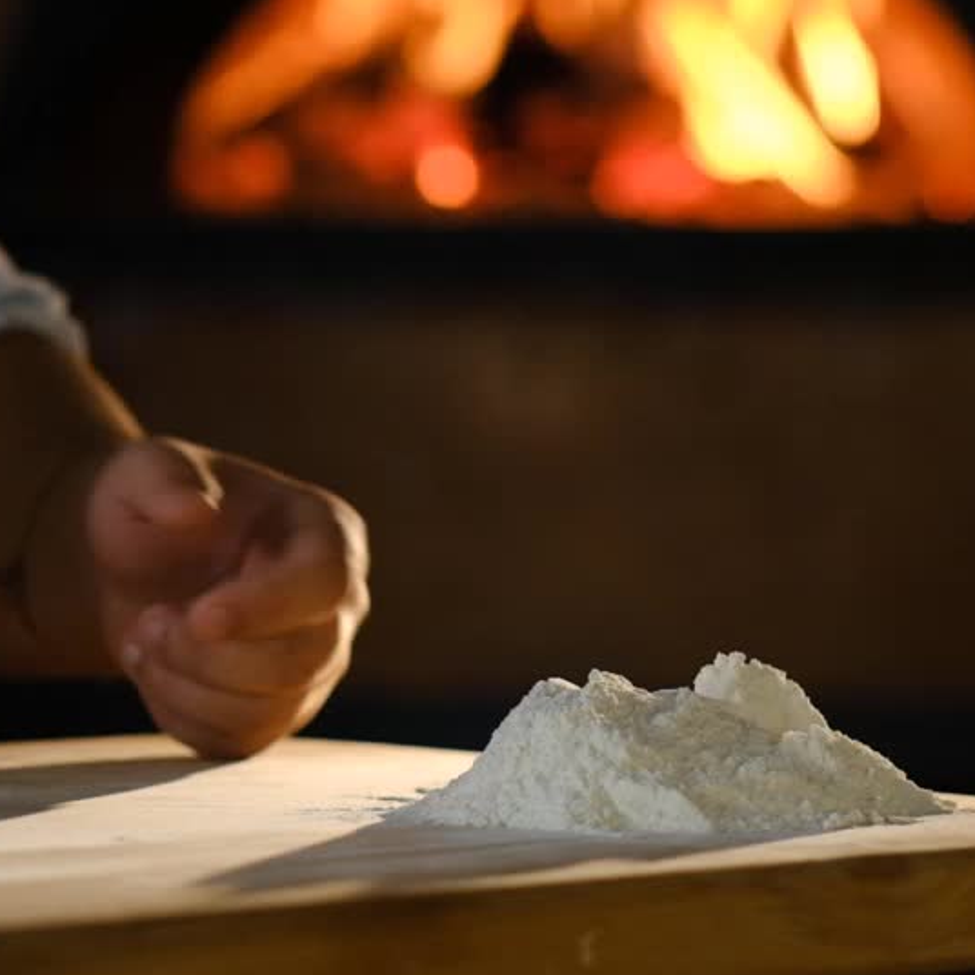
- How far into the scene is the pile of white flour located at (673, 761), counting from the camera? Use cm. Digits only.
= 117.9
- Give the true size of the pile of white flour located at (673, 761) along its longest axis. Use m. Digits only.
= 0.145
